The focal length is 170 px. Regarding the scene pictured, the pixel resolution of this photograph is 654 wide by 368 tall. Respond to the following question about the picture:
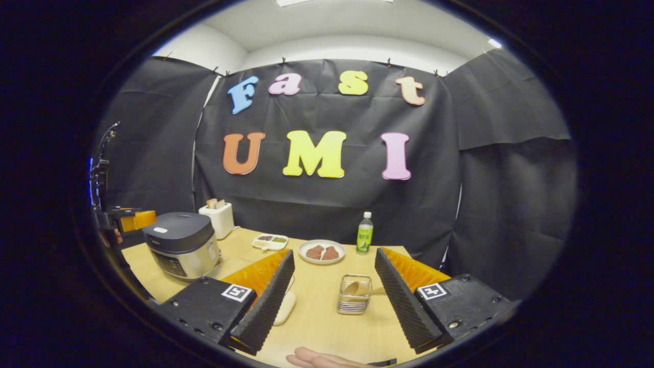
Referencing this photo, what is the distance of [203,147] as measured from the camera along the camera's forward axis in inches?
35.88

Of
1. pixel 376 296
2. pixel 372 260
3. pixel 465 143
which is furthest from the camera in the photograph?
pixel 465 143

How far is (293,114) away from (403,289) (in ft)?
3.50

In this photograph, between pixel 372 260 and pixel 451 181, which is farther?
pixel 451 181

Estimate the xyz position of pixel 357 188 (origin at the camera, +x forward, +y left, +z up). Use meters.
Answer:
(0.924, -0.164, -0.011)

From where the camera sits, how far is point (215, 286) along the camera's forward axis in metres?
0.06

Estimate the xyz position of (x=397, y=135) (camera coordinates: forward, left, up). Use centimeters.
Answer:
(88.8, -41.0, 35.4)

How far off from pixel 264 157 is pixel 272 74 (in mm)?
768

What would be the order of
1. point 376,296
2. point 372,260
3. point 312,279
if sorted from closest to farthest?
point 376,296 → point 312,279 → point 372,260

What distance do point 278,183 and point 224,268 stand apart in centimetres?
62.9

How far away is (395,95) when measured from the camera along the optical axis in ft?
2.87

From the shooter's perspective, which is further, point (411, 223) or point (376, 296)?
point (411, 223)

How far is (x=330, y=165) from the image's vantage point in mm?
936

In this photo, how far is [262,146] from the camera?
37.05 inches

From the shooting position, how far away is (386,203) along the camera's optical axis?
0.91 metres

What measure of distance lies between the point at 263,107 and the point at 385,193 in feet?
3.29

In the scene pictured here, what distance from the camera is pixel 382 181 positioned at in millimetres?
905

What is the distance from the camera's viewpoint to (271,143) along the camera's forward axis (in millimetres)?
942

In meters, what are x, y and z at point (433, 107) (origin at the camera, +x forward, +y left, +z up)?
(0.823, -0.703, 0.613)

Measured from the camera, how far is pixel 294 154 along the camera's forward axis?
941mm

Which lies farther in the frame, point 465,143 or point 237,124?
point 237,124

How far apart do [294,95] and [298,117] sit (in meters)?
0.20

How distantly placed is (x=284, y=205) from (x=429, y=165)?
91.8cm
